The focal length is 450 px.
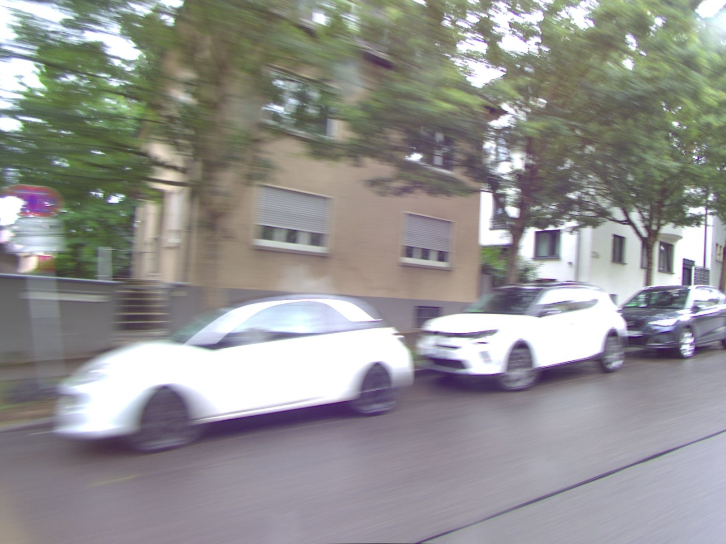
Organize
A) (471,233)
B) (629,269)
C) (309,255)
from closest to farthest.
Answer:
(309,255), (471,233), (629,269)

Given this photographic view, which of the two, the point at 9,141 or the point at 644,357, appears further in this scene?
the point at 644,357

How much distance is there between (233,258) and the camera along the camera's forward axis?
10911 millimetres

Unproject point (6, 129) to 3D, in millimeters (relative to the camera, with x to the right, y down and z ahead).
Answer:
(-5732, -2201, 7472)

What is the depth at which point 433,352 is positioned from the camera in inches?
266

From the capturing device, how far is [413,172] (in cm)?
843

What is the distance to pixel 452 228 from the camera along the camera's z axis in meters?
14.6

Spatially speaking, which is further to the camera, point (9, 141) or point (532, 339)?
point (9, 141)

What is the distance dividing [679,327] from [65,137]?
12.7 m

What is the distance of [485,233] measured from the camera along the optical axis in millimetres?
22705

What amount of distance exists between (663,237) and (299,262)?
20.5 m

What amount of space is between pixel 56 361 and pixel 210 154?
4978 mm

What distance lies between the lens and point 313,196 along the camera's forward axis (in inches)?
476

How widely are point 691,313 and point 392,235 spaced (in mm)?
7673

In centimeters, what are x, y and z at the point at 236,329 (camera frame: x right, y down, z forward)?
(-136, 60, 486)

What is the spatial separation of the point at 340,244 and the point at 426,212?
10.8 ft

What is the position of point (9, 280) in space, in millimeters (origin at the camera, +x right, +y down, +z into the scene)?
(-6713, 157, 8814)

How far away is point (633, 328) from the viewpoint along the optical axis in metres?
9.43

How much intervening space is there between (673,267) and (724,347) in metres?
15.6

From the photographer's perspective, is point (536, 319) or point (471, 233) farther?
point (471, 233)

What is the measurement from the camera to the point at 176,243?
11440 mm

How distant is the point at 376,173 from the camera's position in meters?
10.7

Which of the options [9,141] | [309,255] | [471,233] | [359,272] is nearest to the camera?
[9,141]
